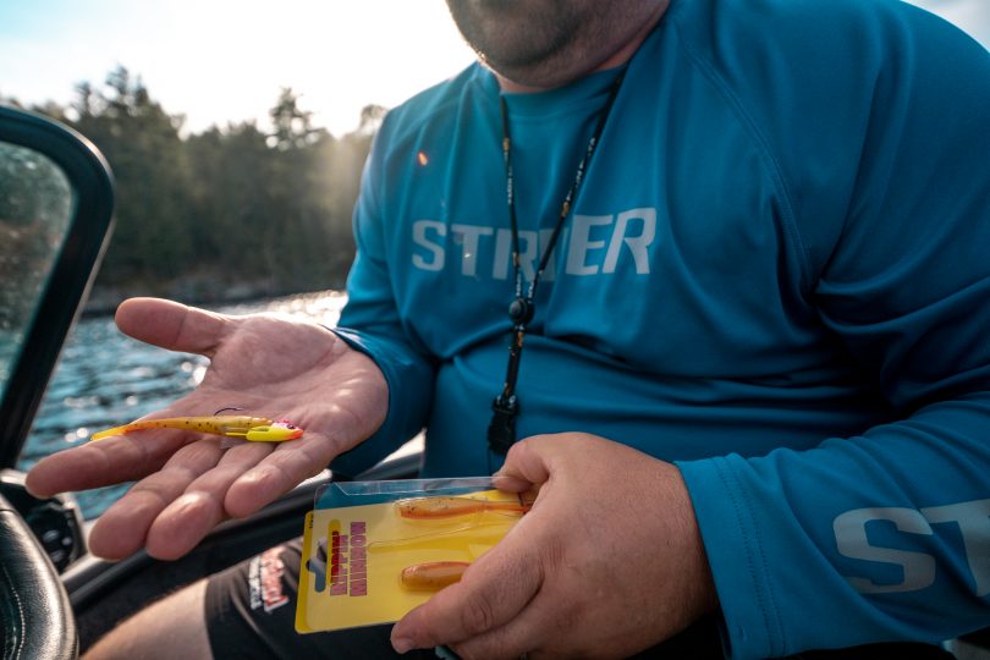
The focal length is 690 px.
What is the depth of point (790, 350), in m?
0.394
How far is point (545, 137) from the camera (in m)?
0.462
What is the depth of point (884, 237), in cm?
34.9
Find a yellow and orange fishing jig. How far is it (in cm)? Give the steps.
Location: (215, 427)
Edge pixels: (93, 434), (301, 429)
Span in the image = √((301 - 93)² + (434 - 429)²) = 208 px
Physical span ≈ 10.5 cm
Distance from the camera = focal length · physical span / span in the image = 690 · 10.5 / 208 = 34.8 cm
